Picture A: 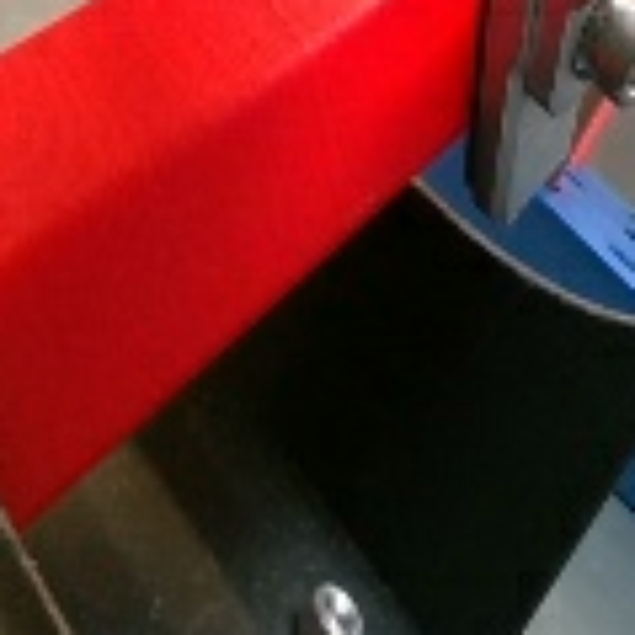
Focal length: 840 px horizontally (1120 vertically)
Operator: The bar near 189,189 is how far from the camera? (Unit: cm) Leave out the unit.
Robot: 9.5
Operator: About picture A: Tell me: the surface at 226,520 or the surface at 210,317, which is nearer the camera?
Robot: surface at 210,317
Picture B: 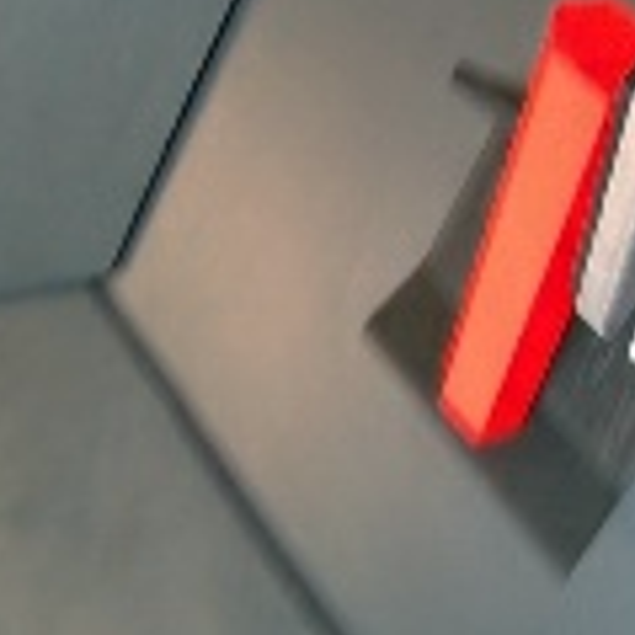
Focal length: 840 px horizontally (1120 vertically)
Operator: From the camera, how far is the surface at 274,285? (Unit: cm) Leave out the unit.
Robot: 45.1
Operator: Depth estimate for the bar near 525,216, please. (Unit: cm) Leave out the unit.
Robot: 28.1
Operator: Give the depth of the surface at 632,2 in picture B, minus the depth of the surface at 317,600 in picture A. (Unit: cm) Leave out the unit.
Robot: 20.5
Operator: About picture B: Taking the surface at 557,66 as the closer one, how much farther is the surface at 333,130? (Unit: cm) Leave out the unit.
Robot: 18.2
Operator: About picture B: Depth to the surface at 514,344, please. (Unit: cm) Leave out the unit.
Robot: 31.4
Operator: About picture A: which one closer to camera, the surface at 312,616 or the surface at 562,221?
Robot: surface at 312,616
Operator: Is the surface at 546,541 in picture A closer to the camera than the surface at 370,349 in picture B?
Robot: yes
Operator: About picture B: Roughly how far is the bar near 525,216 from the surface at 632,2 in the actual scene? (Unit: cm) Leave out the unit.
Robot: 11.8
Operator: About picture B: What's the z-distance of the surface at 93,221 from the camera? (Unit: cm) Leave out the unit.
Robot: 49.4
